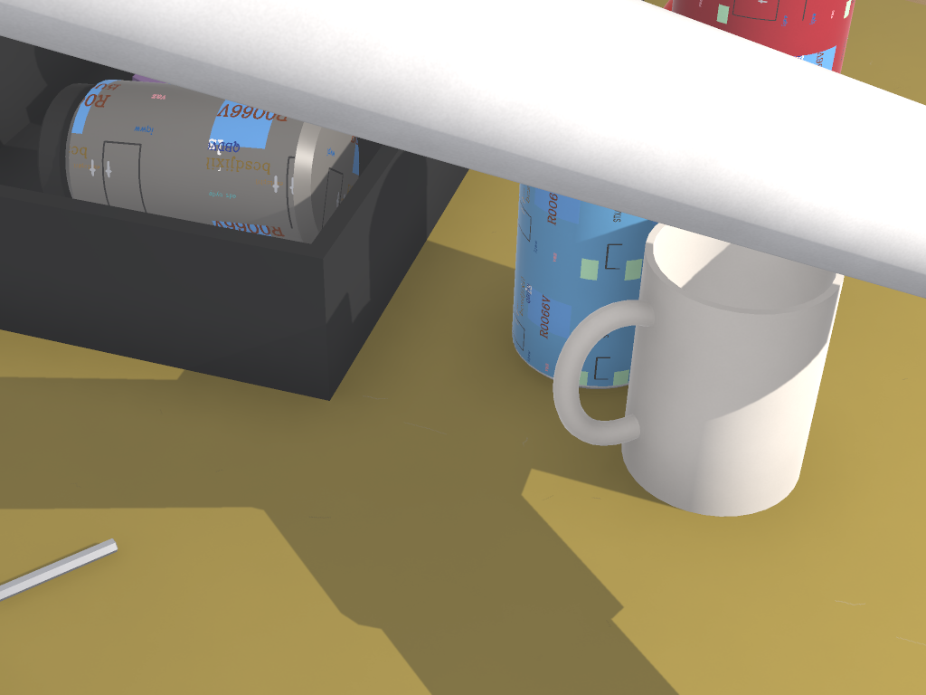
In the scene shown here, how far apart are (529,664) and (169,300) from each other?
22.9 centimetres

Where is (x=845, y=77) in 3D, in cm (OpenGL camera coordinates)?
(10.3, 7.3, -38.0)

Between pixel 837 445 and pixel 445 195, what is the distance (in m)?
0.251

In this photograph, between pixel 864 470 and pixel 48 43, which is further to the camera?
pixel 864 470

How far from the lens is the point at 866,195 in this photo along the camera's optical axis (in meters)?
0.368

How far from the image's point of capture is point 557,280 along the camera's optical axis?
595 millimetres

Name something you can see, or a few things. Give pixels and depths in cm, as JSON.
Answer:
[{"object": "mug", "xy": [711, 372], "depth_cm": 52.4}]

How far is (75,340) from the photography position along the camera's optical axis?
64.3 centimetres

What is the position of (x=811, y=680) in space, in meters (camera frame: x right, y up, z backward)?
(0.124, -0.118, -0.501)

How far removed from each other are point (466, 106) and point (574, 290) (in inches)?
11.05

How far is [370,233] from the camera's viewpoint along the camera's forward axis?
2.057ft

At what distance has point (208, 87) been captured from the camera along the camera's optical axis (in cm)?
30.7

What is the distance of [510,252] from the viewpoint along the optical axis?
71.4 centimetres

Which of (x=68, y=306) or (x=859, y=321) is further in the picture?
(x=859, y=321)

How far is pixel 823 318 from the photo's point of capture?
519 mm

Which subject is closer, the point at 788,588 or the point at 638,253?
the point at 788,588

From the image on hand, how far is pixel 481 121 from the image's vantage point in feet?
1.059

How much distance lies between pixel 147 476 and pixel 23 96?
31.3cm
